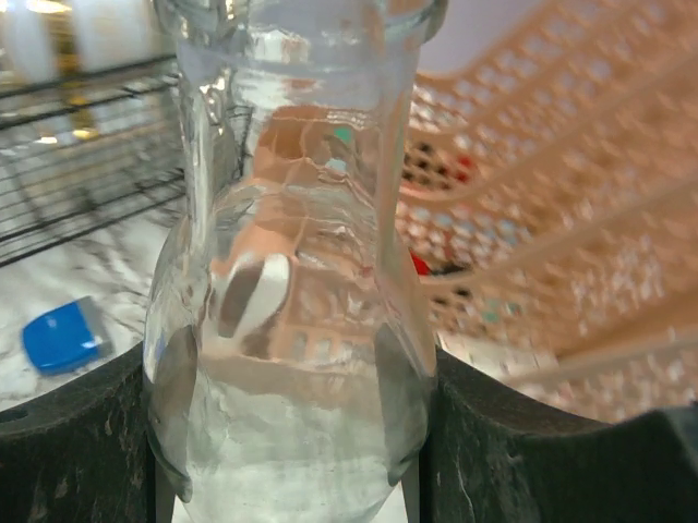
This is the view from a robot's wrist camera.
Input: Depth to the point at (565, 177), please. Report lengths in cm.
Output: About 35.8 cm from the camera.
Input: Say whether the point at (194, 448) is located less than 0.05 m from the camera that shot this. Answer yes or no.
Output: No.
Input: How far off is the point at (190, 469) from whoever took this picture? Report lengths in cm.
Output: About 8.1 cm from the camera.
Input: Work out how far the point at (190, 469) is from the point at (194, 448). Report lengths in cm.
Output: That's roughly 0.5 cm.
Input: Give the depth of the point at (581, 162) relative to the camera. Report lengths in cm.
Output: Estimated at 34.5 cm.
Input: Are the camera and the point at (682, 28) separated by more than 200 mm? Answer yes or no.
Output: Yes.
